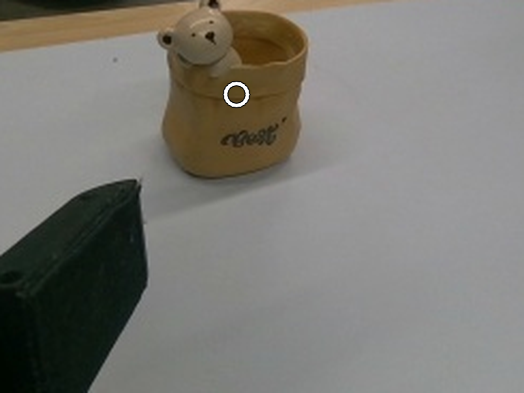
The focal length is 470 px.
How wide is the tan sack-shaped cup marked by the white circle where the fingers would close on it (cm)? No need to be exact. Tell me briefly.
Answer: Close to 7 cm.
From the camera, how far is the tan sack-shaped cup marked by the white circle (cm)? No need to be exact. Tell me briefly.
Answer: I'd estimate 24 cm.
